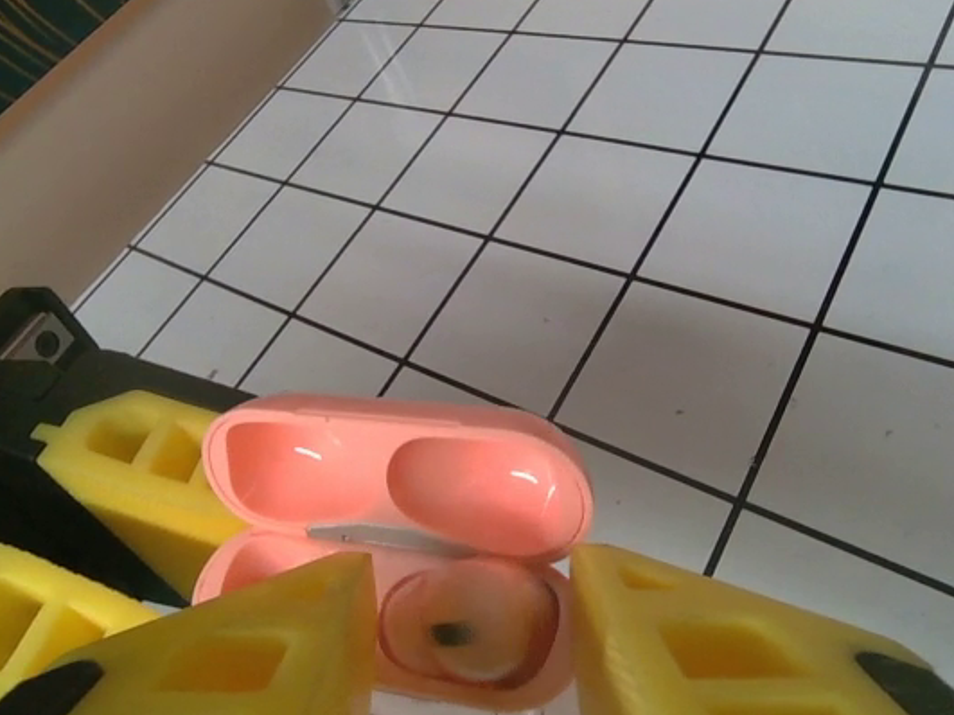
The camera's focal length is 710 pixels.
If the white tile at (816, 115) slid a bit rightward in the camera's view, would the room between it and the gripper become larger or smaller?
larger
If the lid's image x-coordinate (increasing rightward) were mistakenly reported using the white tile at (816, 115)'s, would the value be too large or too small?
too large
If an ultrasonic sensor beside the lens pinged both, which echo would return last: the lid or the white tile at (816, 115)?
the white tile
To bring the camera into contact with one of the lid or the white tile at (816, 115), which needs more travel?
the white tile
